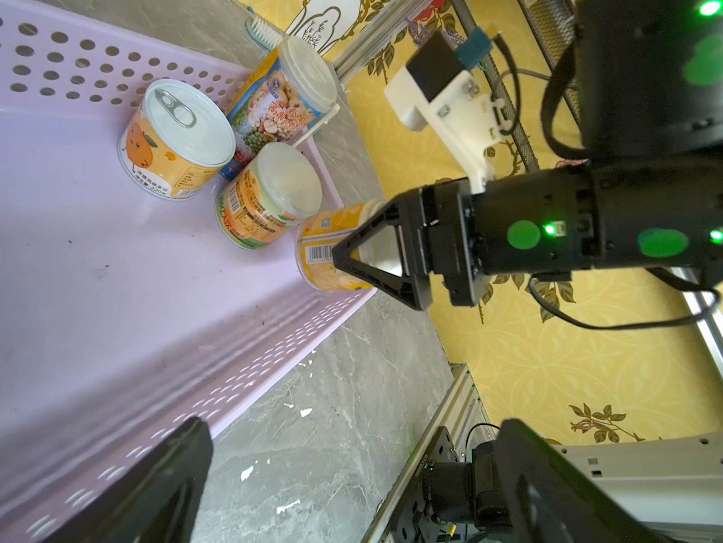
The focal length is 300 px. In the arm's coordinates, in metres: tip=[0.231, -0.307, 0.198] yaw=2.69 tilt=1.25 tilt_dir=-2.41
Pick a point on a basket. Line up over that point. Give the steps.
Basket: at (100, 323)
Going straight down, the gripper lands at: (129, 461)
Gap right in the picture ≈ -0.046 m
Gap up in the picture ≈ 0.077 m
Picture right, in the arm's axes = (cos(yaw), sin(yaw)) = (cos(2.69), sin(2.69)) = (-0.900, 0.436)
Picture up, in the arm's axes = (-sin(yaw), cos(yaw)) = (-0.436, -0.900)
Move = gap right × picture right + gap up × picture up = -0.046 × (-0.900, 0.436) + 0.077 × (-0.436, -0.900) = (0.008, -0.089) m
New position = tip + move = (0.231, -0.307) + (0.008, -0.089) = (0.239, -0.396) m
Length of the move = √(0.008² + (-0.089)²) = 0.089 m
Lined up already (within 0.02 m)? 0.089 ≥ 0.02, so no
